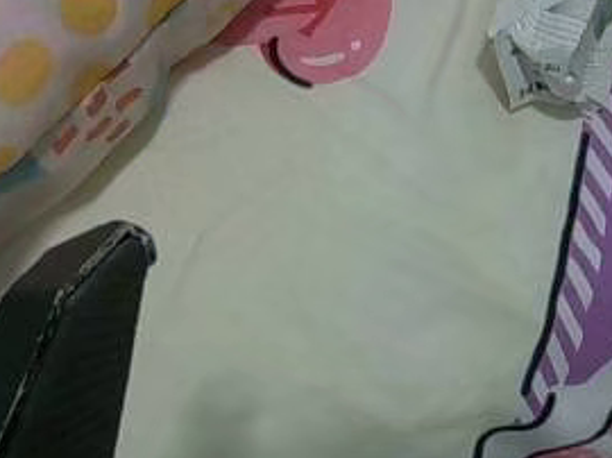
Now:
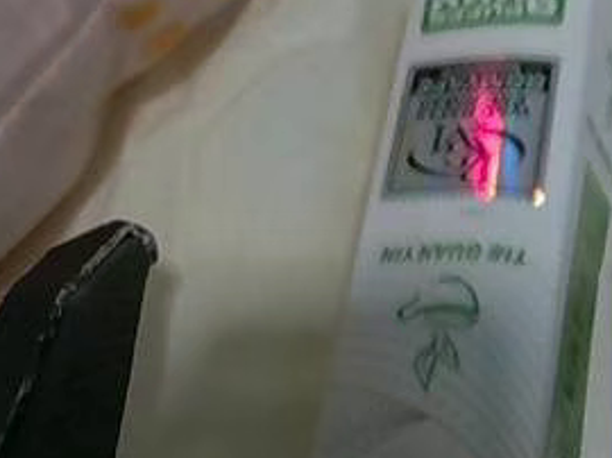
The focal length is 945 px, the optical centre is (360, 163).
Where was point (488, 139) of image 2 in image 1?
out of view
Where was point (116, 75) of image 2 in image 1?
out of view
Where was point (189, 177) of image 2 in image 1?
out of view
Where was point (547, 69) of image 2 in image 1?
out of view
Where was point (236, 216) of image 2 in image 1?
out of view
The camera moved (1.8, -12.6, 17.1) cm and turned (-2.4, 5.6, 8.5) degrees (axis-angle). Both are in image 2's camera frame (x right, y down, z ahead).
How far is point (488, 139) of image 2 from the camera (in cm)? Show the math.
Match in image 1: out of view, so can't triangulate
Depth by eye ~ 13.2 cm
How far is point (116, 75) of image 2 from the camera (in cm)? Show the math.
Match in image 1: out of view, so can't triangulate
Depth by eye ~ 14.6 cm
